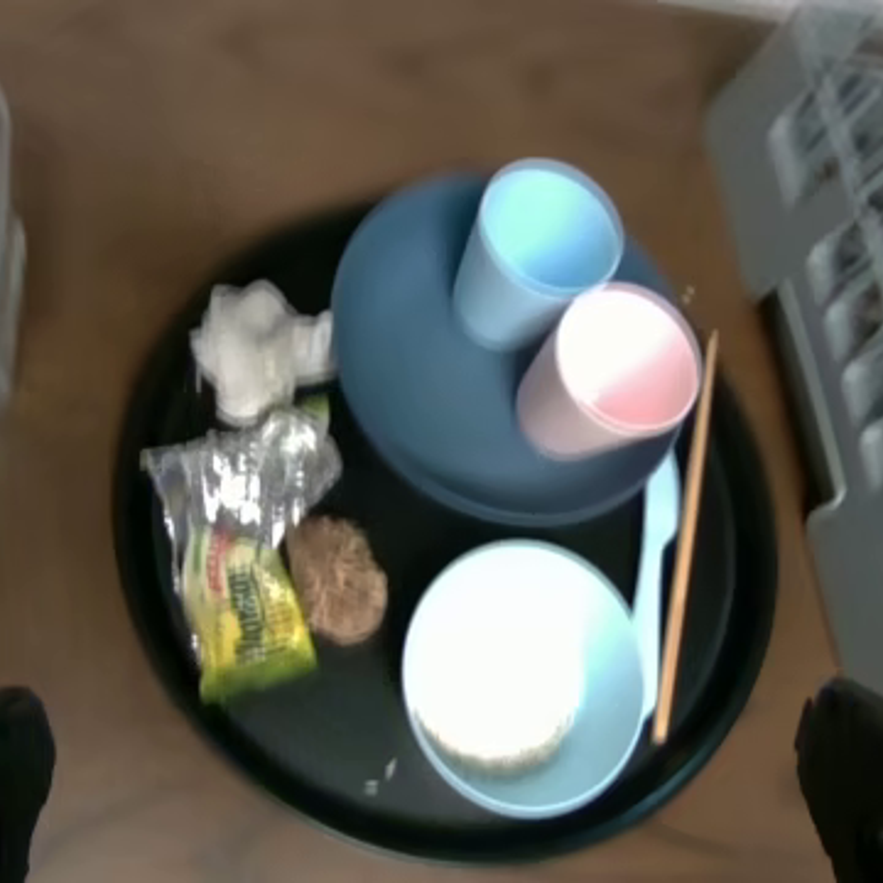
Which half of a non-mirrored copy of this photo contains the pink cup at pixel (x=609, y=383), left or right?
Right.
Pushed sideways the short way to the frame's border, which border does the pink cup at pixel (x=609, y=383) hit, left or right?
Right.
